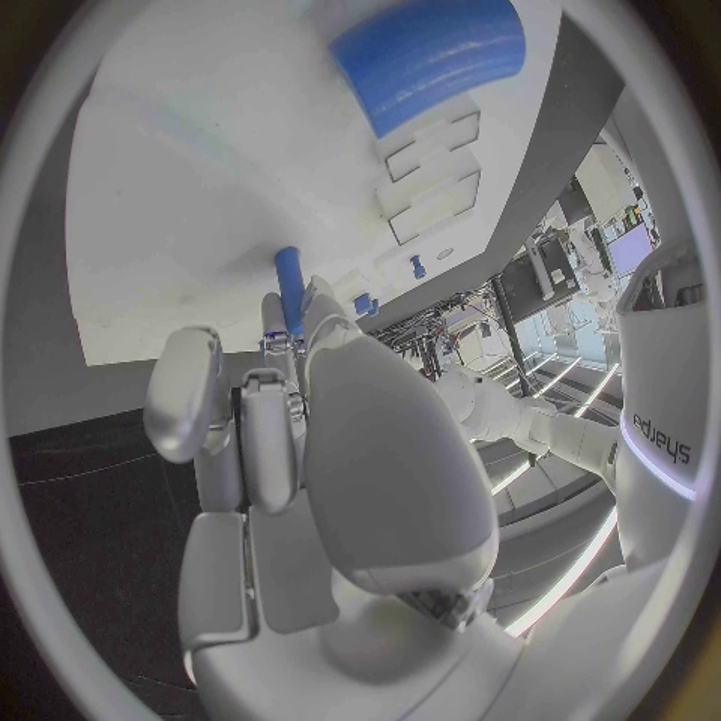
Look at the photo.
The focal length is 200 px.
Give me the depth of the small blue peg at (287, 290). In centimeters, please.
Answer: 13.1 cm.
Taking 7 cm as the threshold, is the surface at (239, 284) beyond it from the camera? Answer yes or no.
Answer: Yes.
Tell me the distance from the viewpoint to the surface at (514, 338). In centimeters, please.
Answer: 53.4 cm.
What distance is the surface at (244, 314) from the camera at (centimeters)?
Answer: 19.8 cm.
